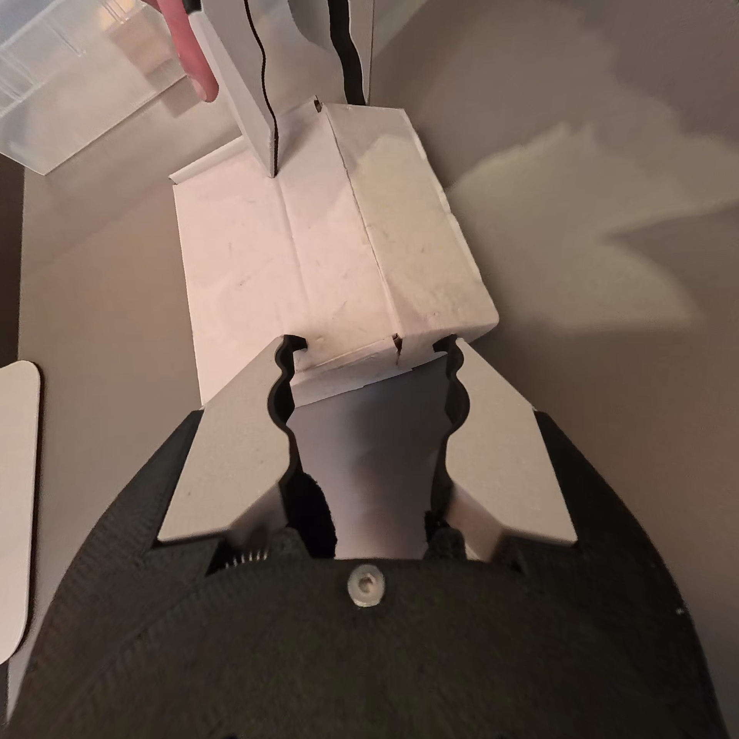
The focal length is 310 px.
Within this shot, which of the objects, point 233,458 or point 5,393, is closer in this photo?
point 233,458

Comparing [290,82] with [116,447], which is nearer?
[116,447]

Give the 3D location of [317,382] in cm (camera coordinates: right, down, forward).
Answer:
(-2.6, 0.7, 15.4)

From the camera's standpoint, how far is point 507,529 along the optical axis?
2.38 inches

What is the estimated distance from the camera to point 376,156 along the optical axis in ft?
0.559

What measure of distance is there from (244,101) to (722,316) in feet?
0.816

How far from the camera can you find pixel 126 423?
0.761 feet

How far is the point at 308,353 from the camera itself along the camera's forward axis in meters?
0.147

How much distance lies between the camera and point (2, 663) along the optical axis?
21.7 centimetres

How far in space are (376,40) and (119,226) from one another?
268 mm

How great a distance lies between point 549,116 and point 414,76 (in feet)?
0.336

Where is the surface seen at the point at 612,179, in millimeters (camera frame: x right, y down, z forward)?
(136, -106, 173)

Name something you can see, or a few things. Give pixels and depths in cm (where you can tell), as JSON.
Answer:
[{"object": "white rounded board", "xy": [16, 460], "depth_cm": 25.0}, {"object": "white mailer box", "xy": [320, 248], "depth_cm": 15.7}, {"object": "clear plastic bin", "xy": [60, 92]}]

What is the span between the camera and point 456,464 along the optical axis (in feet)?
0.241

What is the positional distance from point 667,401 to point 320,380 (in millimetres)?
165

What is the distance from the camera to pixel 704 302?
150mm

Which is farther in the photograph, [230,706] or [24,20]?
[24,20]

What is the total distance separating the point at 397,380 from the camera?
18.3 cm
